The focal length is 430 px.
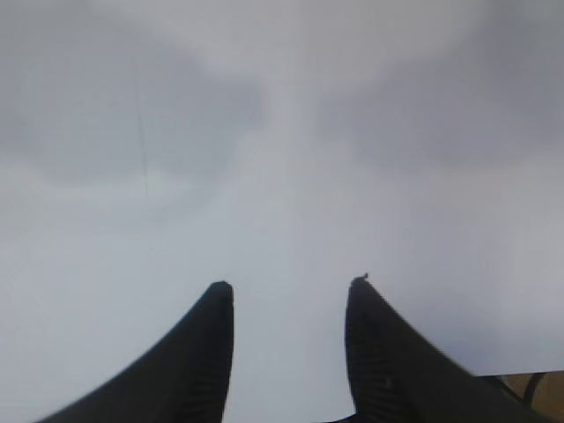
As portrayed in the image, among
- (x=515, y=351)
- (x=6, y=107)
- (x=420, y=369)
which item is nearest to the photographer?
(x=420, y=369)

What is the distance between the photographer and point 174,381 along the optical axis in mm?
73

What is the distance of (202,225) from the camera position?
0.760 feet

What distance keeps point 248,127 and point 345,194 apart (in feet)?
0.212

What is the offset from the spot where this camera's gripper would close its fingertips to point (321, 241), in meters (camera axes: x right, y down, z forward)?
(0.020, -0.007, 0.121)

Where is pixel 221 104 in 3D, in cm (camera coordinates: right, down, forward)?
(-3.1, -4.8, 22.3)

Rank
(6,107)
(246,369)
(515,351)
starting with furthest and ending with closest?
(515,351) → (246,369) → (6,107)

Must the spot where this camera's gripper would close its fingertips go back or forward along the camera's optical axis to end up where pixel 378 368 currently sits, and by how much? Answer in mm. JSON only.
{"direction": "back", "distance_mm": 32}

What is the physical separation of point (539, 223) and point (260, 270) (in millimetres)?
165

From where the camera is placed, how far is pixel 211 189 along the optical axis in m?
0.229

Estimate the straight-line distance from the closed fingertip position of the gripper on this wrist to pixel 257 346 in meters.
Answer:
0.137

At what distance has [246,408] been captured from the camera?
0.825 feet

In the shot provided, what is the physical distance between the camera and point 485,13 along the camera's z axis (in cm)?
23.2

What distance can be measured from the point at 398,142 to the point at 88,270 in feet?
0.586

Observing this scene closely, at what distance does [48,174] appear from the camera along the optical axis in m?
0.218

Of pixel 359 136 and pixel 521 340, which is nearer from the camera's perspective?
pixel 359 136

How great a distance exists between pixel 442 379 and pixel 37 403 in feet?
0.793

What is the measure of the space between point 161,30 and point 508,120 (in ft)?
0.626

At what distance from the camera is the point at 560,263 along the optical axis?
26.2 centimetres

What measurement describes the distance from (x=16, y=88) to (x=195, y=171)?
92 mm

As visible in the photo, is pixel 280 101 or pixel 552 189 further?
pixel 552 189

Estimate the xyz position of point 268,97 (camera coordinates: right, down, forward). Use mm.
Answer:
(-7, -52, 225)

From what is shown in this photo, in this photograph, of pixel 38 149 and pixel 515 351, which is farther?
pixel 515 351

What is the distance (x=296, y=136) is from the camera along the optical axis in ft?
0.755

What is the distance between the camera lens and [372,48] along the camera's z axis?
0.228 metres

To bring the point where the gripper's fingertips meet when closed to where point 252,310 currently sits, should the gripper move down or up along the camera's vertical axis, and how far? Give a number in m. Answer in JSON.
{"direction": "down", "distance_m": 0.032}

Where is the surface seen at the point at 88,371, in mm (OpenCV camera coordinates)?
(-105, 94, 237)
